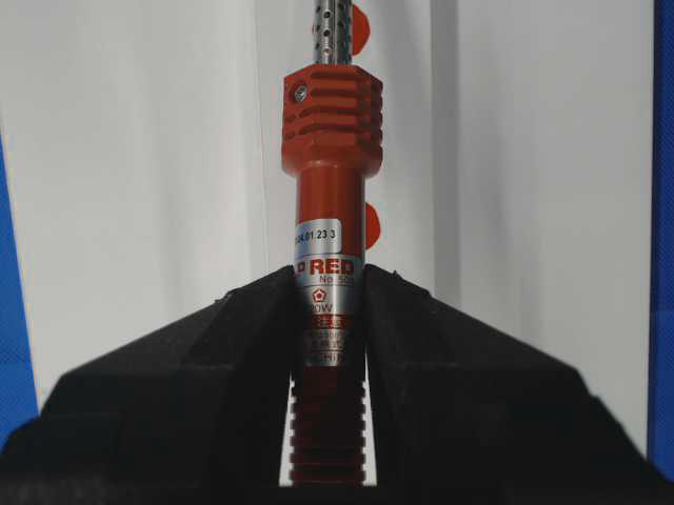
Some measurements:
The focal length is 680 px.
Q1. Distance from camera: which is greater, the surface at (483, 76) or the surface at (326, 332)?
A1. The surface at (483, 76)

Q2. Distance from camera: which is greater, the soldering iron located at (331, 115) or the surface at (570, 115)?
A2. The surface at (570, 115)

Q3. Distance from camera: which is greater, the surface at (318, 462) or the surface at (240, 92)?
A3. The surface at (240, 92)

